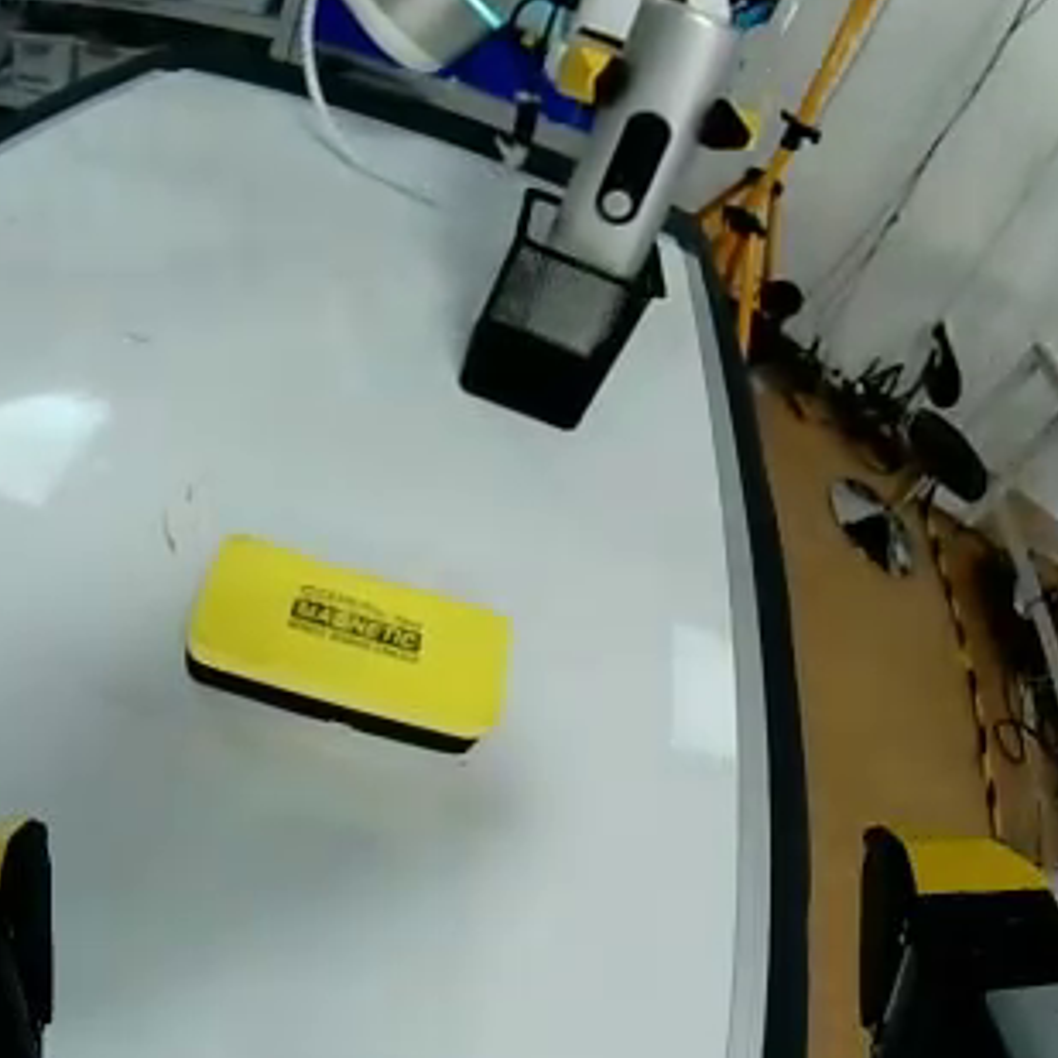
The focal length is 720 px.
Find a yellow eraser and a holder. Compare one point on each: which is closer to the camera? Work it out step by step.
Yellow eraser: pixel (306, 635), depth ≈ 23.5 cm
Holder: pixel (556, 320), depth ≈ 34.5 cm
Depths: 23.5 < 34.5
Closer to the camera: yellow eraser
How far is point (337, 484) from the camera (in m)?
0.316
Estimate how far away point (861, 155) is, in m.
1.895
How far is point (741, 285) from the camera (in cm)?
179.0
